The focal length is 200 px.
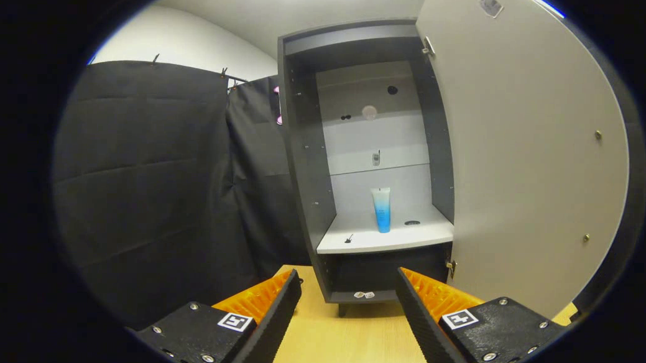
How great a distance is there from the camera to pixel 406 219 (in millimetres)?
544

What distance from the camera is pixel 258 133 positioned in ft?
3.654

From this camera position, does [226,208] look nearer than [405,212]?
No

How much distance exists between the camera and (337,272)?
0.585 meters

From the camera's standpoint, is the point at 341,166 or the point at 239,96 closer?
the point at 341,166

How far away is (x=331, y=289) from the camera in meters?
0.506

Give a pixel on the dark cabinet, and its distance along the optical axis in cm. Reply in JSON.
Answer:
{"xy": [311, 160], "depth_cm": 53.3}

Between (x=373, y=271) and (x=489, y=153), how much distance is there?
1.750 feet

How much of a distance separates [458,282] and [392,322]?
26.8 centimetres

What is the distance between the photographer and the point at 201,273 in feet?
2.502

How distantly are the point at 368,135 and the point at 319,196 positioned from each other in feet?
0.948

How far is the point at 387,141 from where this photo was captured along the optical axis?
0.636 m

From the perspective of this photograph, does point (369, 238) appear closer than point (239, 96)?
Yes

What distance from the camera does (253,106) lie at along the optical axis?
1154 mm

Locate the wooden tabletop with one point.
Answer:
(352, 353)

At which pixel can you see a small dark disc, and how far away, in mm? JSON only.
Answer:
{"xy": [411, 223], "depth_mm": 506}

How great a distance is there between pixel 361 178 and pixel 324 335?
0.603 m

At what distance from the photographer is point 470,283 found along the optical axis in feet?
0.875

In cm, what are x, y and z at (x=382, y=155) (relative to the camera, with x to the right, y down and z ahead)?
(19.3, -9.9, 64.7)

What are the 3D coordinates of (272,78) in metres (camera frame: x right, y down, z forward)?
(-0.367, -0.787, 1.182)

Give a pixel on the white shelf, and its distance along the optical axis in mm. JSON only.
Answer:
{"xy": [383, 239], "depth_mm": 455}
